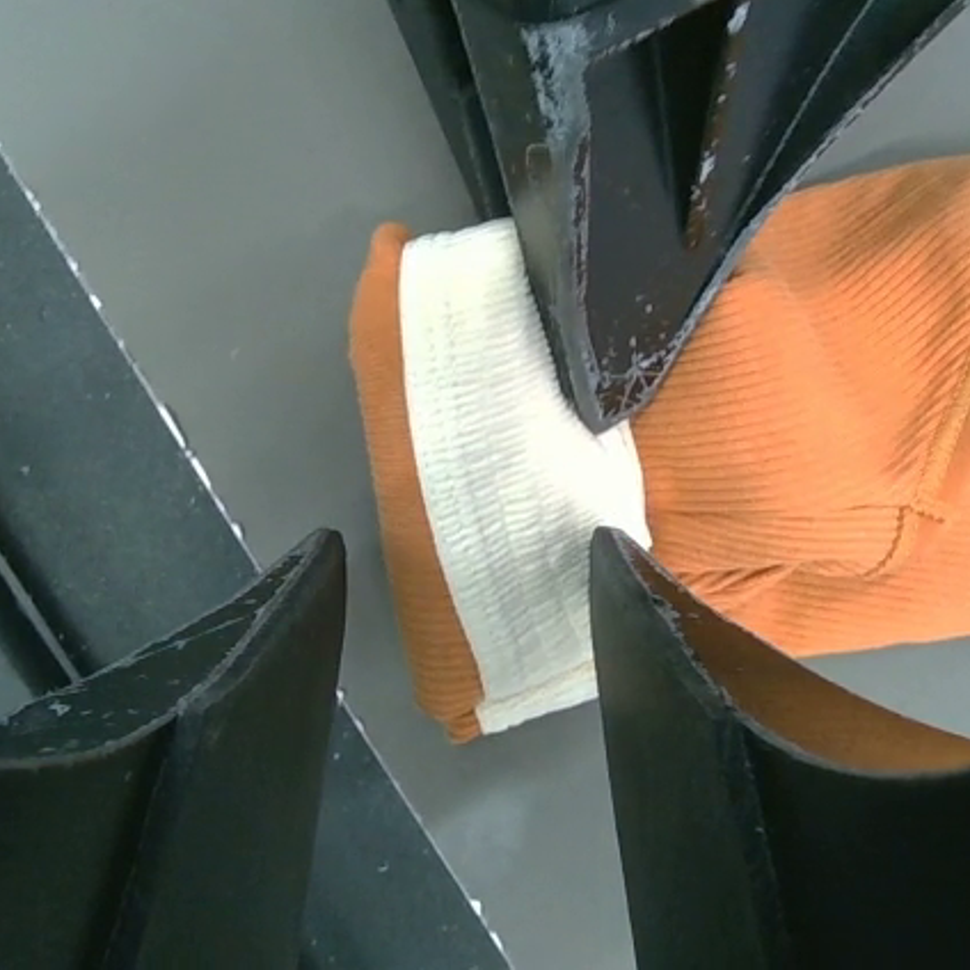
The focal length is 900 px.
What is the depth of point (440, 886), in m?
0.166
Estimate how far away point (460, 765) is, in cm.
16.5
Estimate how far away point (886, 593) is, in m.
0.168
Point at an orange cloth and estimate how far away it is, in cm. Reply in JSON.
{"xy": [929, 426], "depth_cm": 15.0}
